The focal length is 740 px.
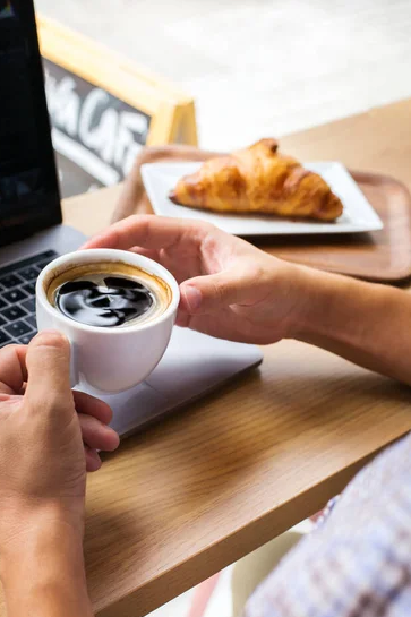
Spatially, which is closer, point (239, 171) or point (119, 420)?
point (119, 420)

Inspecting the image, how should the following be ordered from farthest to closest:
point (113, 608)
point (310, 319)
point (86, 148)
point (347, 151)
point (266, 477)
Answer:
point (86, 148)
point (347, 151)
point (310, 319)
point (266, 477)
point (113, 608)

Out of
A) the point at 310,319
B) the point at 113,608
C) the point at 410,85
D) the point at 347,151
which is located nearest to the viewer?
the point at 113,608

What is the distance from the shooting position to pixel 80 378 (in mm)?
562

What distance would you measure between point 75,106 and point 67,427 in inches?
51.3

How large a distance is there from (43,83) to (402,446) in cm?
59

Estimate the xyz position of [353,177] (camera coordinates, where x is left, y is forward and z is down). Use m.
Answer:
(-0.22, 1.08, -0.19)

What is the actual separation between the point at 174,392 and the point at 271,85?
3.19m

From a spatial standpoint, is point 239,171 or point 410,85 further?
point 410,85

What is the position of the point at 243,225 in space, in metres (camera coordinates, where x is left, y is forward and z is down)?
(-0.05, 0.93, -0.10)

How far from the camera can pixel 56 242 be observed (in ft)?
2.78

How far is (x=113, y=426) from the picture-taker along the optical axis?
0.61 meters

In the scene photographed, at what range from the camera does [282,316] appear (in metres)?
0.71

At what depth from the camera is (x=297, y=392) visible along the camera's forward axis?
700 millimetres

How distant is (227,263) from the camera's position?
706 mm

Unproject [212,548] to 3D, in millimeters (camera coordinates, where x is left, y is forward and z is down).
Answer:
(-5, 545, 178)

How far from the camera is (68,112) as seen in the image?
66.2 inches

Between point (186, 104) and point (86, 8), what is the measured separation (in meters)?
3.56

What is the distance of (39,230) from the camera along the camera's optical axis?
0.86 m

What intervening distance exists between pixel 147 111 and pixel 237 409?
0.98 m

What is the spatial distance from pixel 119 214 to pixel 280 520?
48 cm

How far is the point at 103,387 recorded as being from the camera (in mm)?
572

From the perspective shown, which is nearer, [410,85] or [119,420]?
[119,420]
